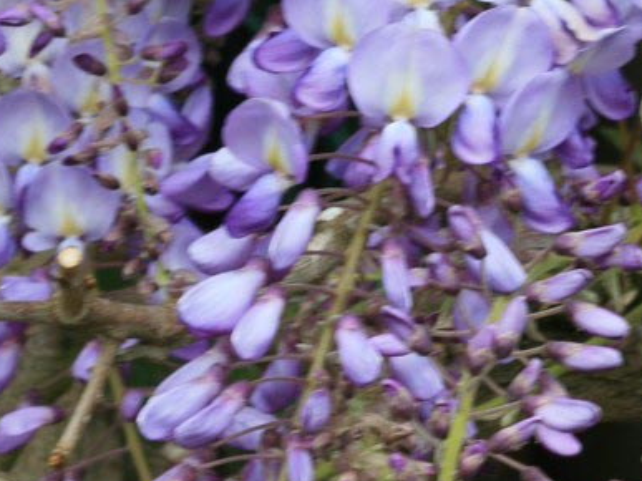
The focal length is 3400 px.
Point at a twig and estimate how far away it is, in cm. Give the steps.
Location: (83, 407)
Edge pixels: (55, 468), (115, 342)
Size in the image = sqrt((115 - 55)^2 + (468 - 342)^2) = 140 px
True size ≈ 3.5 cm
Depth = focal length * true size / size in the image = 3400 * 3.5 / 140 = 85.0 cm
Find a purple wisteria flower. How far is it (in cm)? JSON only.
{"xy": [345, 15], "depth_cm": 80.8}
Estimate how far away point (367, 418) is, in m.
0.772
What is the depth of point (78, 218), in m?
0.863
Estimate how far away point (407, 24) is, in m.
0.793
